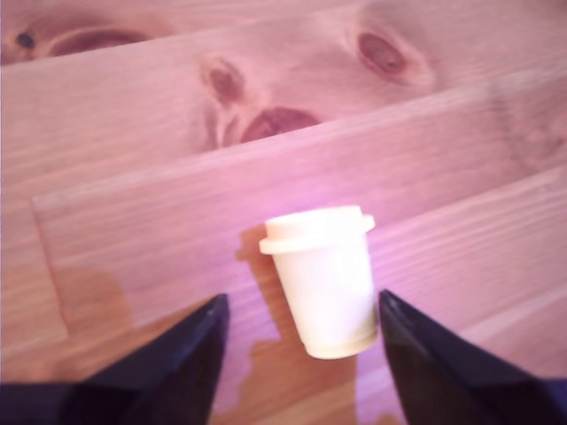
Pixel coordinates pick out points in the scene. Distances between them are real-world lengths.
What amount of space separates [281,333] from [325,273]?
3.5 cm

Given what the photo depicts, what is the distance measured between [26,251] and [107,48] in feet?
0.247

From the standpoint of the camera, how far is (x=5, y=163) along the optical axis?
13.0cm

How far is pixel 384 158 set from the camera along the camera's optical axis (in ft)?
0.522

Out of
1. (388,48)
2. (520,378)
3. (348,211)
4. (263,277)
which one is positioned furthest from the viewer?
(388,48)

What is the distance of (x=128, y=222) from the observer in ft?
0.440

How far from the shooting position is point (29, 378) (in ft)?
0.393

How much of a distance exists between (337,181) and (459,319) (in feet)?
0.229

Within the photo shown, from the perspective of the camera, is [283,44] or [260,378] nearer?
[260,378]

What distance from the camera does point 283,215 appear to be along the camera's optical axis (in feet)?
0.479

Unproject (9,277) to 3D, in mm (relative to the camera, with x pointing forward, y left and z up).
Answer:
(124, 85, -19)

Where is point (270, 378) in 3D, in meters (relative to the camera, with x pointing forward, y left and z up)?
(0.134, 0.005, -0.055)

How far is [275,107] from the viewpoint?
153mm

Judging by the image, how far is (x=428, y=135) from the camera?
0.543ft

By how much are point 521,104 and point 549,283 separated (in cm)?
7.9

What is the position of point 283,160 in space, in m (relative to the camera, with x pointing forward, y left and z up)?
(0.150, 0.001, 0.021)

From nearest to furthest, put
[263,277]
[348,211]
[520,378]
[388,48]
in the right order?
[520,378] < [348,211] < [263,277] < [388,48]

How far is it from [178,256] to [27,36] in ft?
0.304

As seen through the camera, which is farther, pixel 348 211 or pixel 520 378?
pixel 348 211

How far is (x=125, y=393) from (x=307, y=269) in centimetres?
6.1

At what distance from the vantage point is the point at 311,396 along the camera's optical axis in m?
0.136

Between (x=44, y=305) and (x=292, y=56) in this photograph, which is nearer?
(x=44, y=305)

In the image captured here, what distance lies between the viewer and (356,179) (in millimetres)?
155
